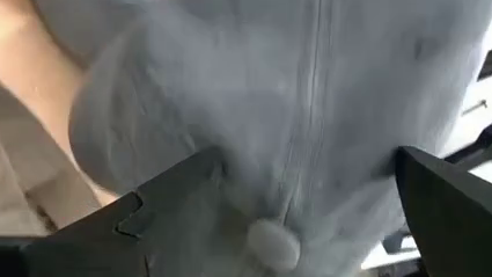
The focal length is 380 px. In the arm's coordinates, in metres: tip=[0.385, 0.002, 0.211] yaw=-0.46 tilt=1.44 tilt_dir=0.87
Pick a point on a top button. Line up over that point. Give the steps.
Top button: pixel (271, 242)
Spot straight below the gripper: (297, 160)
Gap right in the picture ≈ 0.011 m, after correcting for the viewing angle (in raw pixels, the point is left of the landing spot)
Gap up in the picture ≈ -0.016 m
Picture right, in the arm's axes = (cos(yaw), sin(yaw)) = (cos(-0.46), sin(-0.46)) = (0.896, -0.444)
Picture up, in the arm's axes = (-sin(yaw), cos(yaw)) = (0.444, 0.896)
Move = gap right * picture right + gap up * picture up = 0.011 * (0.896, -0.444) + (-0.016) * (0.444, 0.896) = (0.003, -0.019) m
Goal = tip + move = (0.385, 0.002) + (0.003, -0.019) = (0.388, -0.017) m
Distance to move = sqrt(0.003^2 + (-0.019)^2) = 0.019 m
Lined up before the move (within 0.02 m)? 0.019 < 0.02, so yes
